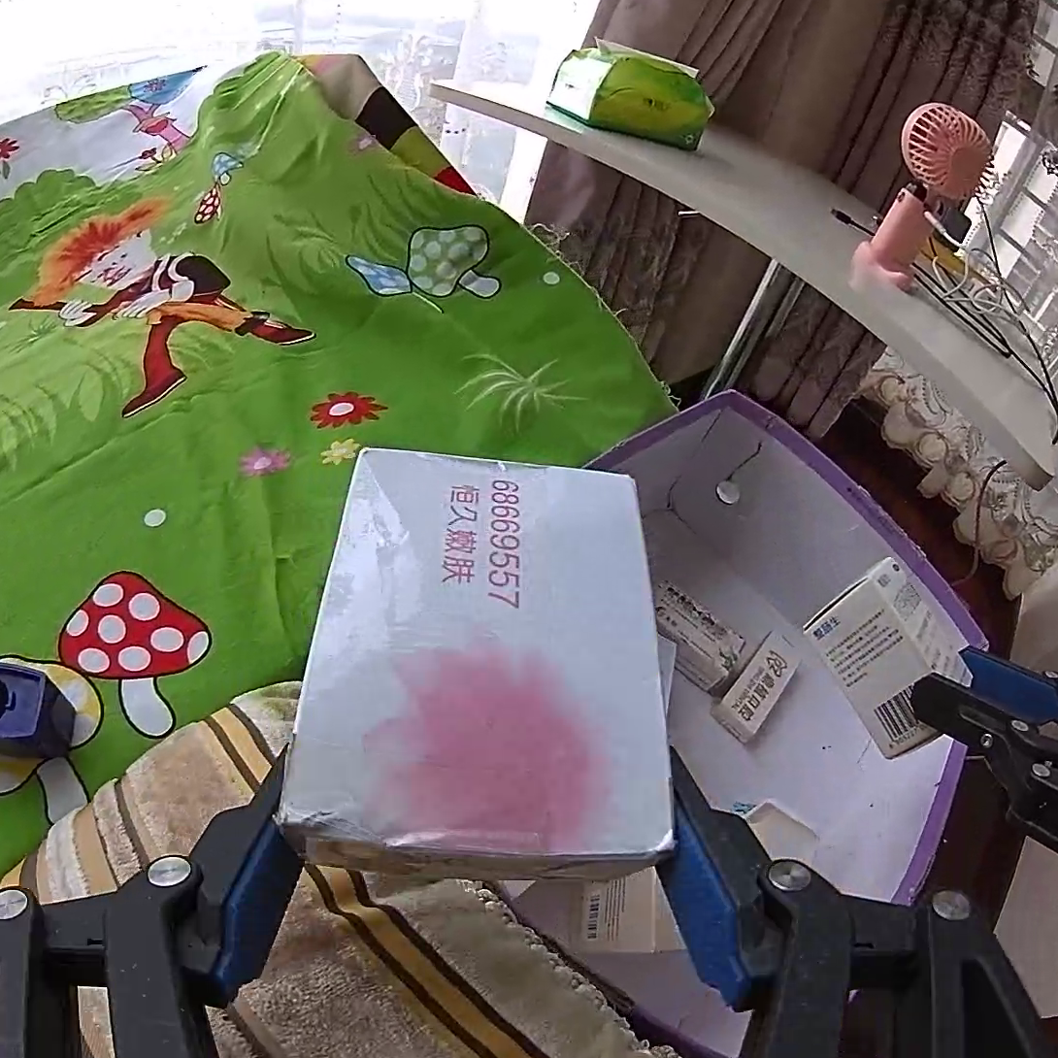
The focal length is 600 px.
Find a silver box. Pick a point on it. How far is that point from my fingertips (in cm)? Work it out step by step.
Where the fingertips would meet: pixel (475, 753), depth ≈ 13.1 cm
Silver box: pixel (487, 662), depth ≈ 10.4 cm
Forward = object depth − fingertip depth = 10.4 − 13.1 = -2.7 cm
Right of the fingertips ≈ 0.2 cm
Down from the fingertips ≈ -2.3 cm
Straight-line distance = √(forward² + right² + down²) = √((-2.7)² + 0.2² + (-2.3)²) = 3.6 cm
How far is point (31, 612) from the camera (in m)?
0.197
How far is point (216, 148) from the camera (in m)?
0.327
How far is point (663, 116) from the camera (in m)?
0.413
